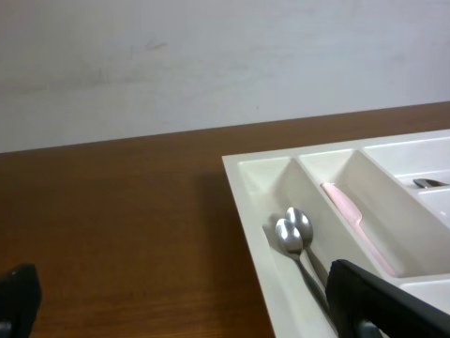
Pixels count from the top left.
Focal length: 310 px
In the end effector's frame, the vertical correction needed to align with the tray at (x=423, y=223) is 9.6 centimeters down.
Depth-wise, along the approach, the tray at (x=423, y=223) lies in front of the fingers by 15.9 centimeters.
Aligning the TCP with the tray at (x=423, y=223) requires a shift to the right.
